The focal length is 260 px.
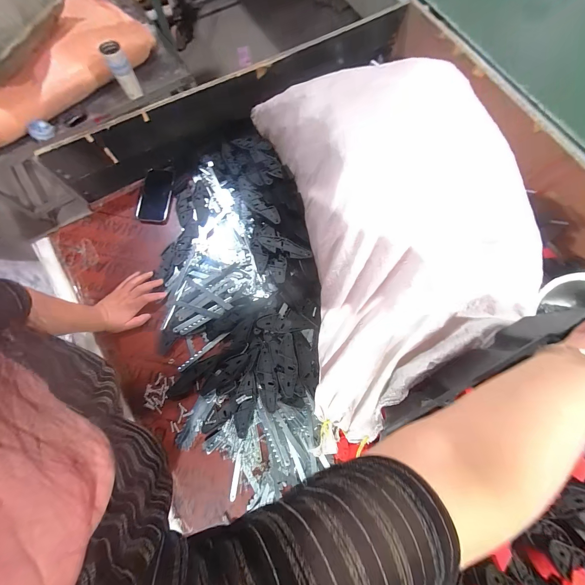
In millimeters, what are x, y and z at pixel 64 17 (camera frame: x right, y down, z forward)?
(-903, -1086, 1037)

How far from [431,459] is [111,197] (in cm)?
82.9

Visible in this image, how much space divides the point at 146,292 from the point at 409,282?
547 millimetres

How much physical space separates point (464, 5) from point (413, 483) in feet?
4.806

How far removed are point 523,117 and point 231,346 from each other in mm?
823

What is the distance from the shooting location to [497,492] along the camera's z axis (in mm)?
175

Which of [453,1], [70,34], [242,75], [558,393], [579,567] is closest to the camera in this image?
[558,393]

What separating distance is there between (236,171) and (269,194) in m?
0.113

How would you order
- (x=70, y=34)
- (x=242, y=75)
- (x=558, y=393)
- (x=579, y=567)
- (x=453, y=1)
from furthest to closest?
1. (x=70, y=34)
2. (x=453, y=1)
3. (x=242, y=75)
4. (x=579, y=567)
5. (x=558, y=393)

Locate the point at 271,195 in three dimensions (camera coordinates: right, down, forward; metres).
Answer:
(-0.049, -0.228, 0.614)

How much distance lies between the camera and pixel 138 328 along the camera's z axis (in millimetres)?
589

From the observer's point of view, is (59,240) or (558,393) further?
(59,240)

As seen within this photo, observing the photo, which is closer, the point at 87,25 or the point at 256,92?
the point at 256,92

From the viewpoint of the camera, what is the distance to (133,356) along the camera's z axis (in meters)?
0.575

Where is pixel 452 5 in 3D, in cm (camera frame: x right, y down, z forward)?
(57.5, -103.1, 94.1)

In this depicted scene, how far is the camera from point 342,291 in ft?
1.591

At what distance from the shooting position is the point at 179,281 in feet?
2.021

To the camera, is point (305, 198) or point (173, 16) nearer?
point (305, 198)

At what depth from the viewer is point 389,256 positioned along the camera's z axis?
18.76 inches

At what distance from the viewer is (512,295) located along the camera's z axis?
515mm

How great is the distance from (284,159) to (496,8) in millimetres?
1032

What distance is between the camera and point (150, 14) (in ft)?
4.719

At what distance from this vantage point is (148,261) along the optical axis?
24.65 inches
